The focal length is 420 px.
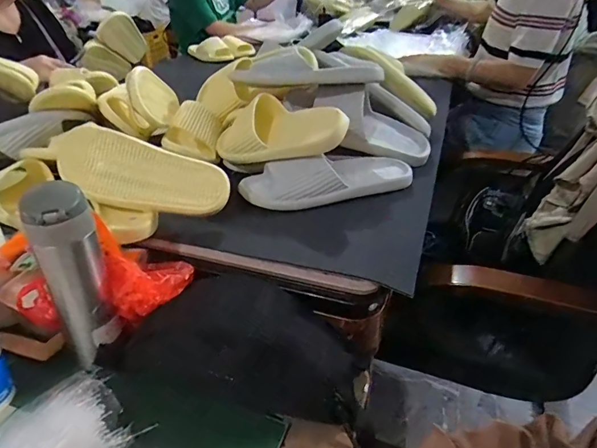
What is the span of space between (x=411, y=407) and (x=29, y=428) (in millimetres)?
1088

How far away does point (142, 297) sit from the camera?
501mm

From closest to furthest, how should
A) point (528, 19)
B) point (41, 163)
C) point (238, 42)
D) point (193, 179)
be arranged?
point (193, 179), point (41, 163), point (528, 19), point (238, 42)

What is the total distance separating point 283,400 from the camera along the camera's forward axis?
0.466 metres

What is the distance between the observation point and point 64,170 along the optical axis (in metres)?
0.609

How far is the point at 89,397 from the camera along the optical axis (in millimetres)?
433

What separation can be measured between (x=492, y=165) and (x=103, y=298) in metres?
1.069

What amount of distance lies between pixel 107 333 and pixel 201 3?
5.699 ft

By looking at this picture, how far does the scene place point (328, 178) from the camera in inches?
25.27

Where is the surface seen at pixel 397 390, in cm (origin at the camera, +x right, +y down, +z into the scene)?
(30.2, 50.7, 129.1)

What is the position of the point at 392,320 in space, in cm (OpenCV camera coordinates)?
(19.9, 20.5, 90.0)

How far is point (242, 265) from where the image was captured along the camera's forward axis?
1.786ft

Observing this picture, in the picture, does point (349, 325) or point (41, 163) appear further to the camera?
point (41, 163)

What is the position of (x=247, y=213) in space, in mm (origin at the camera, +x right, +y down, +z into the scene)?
(-75, -15, 622)

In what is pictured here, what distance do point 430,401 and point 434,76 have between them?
38.65 inches

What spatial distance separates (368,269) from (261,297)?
13.8 cm

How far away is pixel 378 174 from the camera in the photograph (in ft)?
2.362

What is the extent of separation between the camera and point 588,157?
759 mm

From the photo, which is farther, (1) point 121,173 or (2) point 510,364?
(2) point 510,364

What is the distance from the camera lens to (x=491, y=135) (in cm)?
137.0

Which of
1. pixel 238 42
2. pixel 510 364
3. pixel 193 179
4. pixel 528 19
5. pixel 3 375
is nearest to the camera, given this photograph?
pixel 3 375

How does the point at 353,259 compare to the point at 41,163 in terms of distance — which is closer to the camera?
the point at 353,259

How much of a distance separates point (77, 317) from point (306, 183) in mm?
352
